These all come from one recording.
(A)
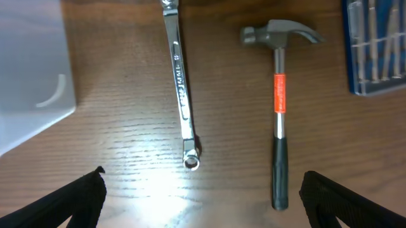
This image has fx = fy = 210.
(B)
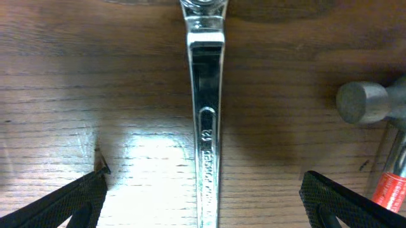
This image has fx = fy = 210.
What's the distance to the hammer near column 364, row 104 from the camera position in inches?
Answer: The hammer near column 364, row 104 sits about 2.9 inches away.
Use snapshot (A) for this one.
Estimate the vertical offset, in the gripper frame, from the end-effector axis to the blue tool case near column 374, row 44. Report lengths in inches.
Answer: A correction of 2.1 inches up.
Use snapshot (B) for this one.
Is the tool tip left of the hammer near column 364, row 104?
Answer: Yes.
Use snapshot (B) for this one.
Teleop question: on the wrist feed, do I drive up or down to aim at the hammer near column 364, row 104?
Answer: Go up to aim at the hammer near column 364, row 104.
